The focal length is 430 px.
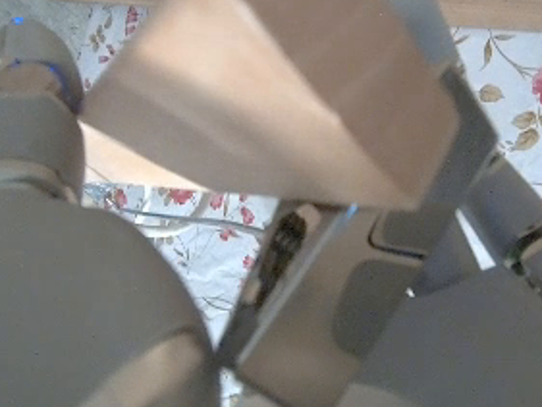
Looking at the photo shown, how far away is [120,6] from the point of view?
0.844m

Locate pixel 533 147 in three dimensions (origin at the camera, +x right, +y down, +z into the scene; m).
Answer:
(0.262, -0.052, 0.397)

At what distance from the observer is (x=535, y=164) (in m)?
0.393

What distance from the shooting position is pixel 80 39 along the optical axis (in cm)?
88.6

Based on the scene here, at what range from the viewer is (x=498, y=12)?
16.32 inches

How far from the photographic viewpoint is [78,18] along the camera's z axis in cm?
90.6

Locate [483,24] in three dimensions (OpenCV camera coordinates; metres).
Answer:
(0.235, -0.182, 0.443)

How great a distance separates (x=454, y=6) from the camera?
43.5 centimetres

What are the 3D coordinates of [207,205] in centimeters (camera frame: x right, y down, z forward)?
(-8.7, 0.1, 63.2)

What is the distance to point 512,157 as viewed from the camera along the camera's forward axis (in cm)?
40.7

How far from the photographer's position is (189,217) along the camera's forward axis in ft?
2.039

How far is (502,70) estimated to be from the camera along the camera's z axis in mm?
432
